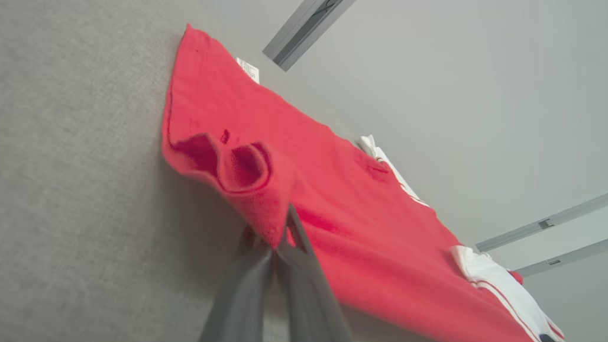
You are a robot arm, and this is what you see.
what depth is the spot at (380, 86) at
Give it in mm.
Approximately 676 mm.
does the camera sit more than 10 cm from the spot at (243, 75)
Yes.
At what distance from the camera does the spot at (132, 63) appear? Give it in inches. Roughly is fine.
Approximately 7 in.
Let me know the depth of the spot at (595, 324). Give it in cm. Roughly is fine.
Approximately 88 cm.
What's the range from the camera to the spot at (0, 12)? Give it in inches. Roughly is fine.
Approximately 5 in.
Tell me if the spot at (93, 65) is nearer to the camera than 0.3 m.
Yes.
